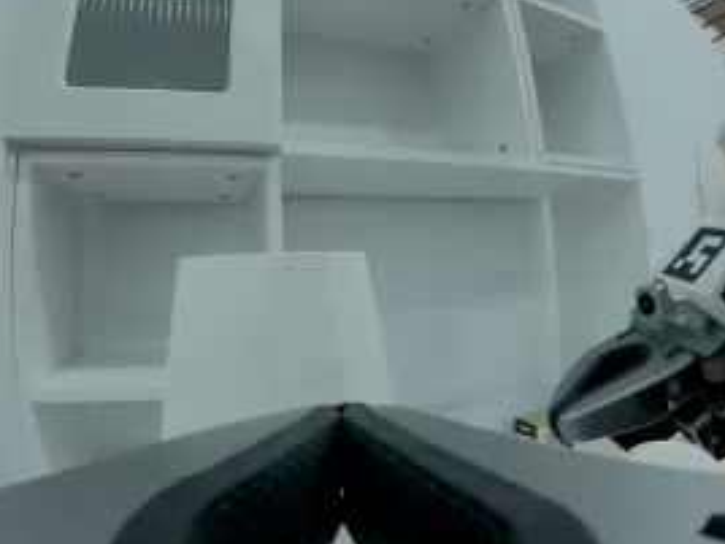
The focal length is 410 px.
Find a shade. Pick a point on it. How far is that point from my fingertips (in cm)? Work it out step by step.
Where the fingertips would meet: pixel (373, 413), depth ≈ 11.0 cm
Shade: pixel (269, 336), depth ≈ 19.6 cm
Ahead = object depth - fingertip depth = 19.6 - 11.0 = 8.6 cm
Right of the fingertips ≈ -4.6 cm
Down from the fingertips ≈ 0.2 cm
Total distance = sqrt(ahead^2 + right^2 + down^2) = sqrt(8.6^2 + (-4.6)^2 + 0.2^2) = 9.8 cm
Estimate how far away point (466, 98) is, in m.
0.70
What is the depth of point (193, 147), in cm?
41.2
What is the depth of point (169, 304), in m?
0.60
